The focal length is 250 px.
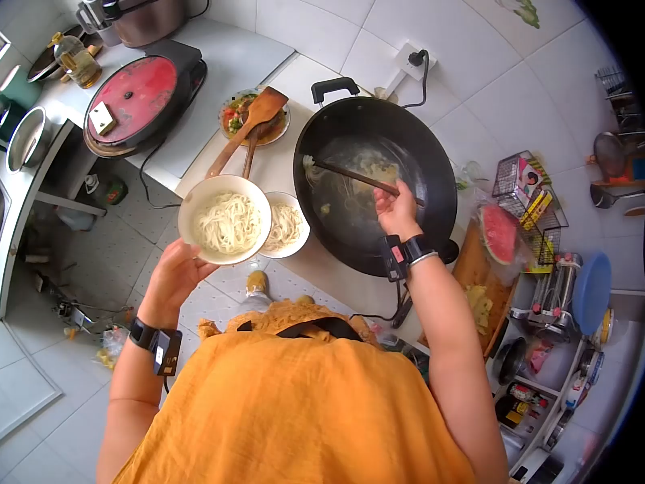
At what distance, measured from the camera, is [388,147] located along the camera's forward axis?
1.780 feet

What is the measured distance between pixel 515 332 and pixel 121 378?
115.5cm

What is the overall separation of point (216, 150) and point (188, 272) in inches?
14.13

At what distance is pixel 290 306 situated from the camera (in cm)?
45.9

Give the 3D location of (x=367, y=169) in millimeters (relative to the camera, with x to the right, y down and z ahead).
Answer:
(102, -160, 529)

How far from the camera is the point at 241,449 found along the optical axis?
0.450 ft

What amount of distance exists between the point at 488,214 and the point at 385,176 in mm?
422

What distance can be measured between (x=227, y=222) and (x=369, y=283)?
408 millimetres

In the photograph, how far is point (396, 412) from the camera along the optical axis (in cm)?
18.6

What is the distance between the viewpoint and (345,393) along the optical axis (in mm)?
207

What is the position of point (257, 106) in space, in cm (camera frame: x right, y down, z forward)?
(-14.4, -32.4, 51.2)

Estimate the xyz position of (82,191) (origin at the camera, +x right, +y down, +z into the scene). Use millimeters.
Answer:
(-1121, -260, 736)

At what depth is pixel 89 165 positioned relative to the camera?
71.6 cm

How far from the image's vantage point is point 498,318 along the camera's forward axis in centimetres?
75.1

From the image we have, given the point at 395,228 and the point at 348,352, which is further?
the point at 395,228

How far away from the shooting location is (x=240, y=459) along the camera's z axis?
5.06 inches

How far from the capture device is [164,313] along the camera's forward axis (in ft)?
0.916

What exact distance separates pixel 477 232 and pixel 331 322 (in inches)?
24.45

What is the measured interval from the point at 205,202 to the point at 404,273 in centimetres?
32.1
